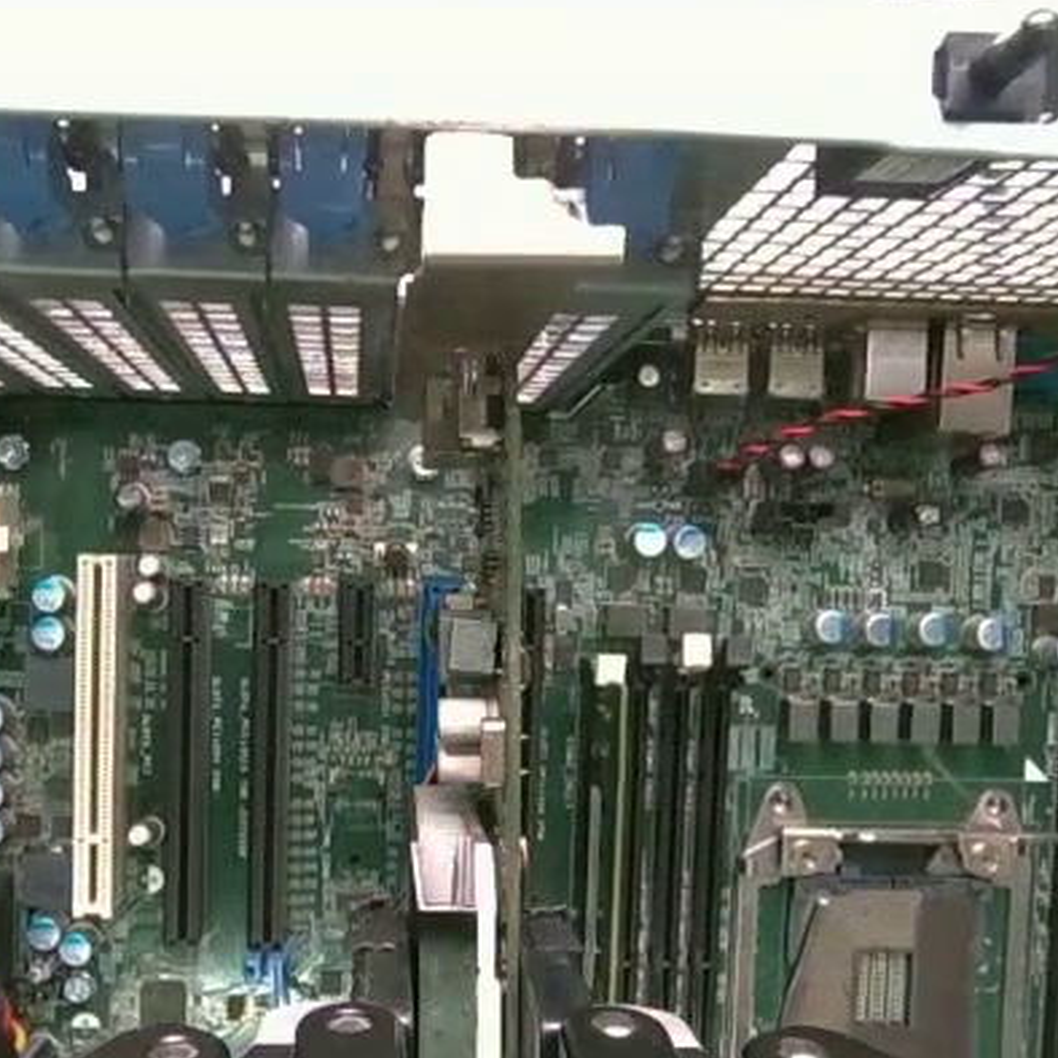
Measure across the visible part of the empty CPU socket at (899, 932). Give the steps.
Physical size ≈ 7.8 cm
Endpoints: (737, 923), (1032, 940)
Apparent size = √((1032 - 737)² + (940 - 923)²) = 295 px
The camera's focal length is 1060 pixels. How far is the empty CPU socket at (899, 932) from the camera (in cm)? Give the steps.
Depth = focal length × physical size / apparent size = 1060 × 7.8 / 295 = 28.0 cm
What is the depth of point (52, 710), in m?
0.26
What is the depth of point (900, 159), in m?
0.12
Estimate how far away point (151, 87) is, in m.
0.11
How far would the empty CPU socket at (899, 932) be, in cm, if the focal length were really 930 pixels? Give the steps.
Depth = focal length × physical size / apparent size = 930 × 7.8 / 295 = 24.6 cm
